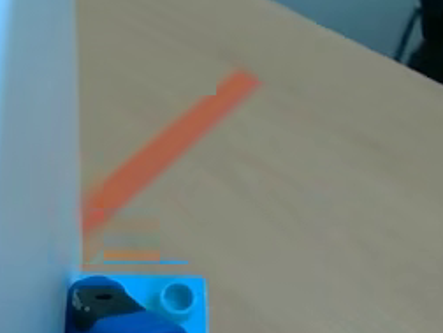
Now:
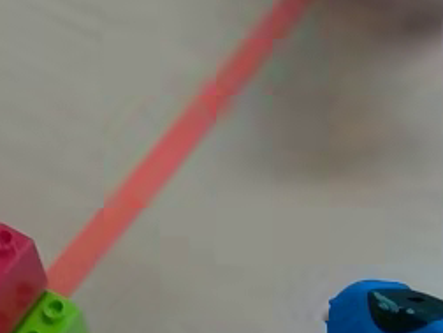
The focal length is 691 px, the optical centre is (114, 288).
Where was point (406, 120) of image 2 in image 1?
[265, 304]
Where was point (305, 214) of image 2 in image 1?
out of view
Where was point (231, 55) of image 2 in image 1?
[88, 194]
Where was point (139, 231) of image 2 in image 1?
out of view
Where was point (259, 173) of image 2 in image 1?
out of view
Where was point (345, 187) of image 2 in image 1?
out of view
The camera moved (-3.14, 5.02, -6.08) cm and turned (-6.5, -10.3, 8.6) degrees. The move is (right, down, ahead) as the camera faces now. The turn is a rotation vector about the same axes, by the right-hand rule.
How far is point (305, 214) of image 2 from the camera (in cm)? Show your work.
Same point in image 1: out of view, so can't triangulate
Depth ≈ 37.2 cm
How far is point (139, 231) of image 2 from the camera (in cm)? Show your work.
Same point in image 1: out of view, so can't triangulate
Depth ≈ 37.7 cm
